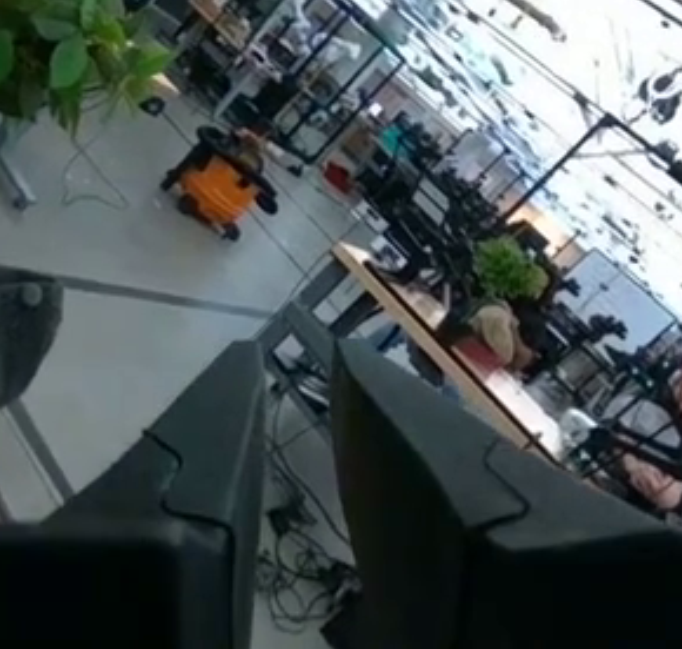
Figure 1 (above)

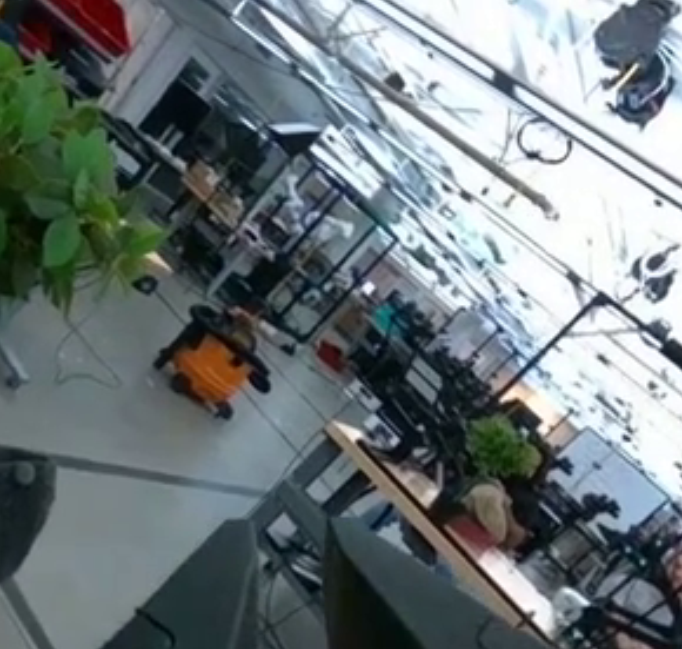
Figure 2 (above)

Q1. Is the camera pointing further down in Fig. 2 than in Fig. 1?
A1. no

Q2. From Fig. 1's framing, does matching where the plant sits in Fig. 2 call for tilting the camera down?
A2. no

